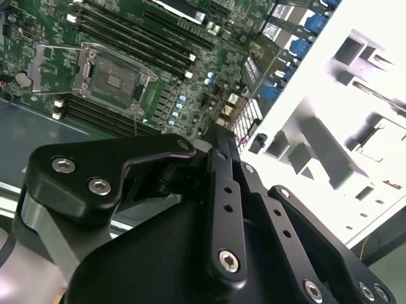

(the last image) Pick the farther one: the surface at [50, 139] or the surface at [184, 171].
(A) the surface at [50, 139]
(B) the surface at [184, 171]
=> A
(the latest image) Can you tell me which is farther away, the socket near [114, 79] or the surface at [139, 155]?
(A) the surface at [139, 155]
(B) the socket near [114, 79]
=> B
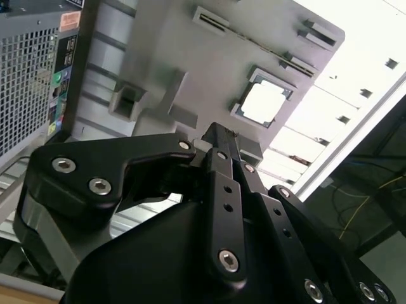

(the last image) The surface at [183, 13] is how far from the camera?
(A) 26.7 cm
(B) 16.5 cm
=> A
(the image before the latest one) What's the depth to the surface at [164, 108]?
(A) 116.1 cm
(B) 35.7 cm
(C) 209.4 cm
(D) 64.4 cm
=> B
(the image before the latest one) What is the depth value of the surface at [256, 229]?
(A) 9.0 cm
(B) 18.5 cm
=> A
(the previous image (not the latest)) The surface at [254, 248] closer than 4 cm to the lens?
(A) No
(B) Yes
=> A
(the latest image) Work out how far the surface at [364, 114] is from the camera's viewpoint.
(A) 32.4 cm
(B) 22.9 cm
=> A
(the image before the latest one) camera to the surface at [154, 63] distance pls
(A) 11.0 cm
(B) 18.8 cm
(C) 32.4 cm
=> C
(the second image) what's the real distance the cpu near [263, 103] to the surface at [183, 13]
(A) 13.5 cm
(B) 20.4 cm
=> A
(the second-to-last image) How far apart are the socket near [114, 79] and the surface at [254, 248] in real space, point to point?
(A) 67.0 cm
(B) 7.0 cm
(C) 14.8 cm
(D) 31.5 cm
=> D
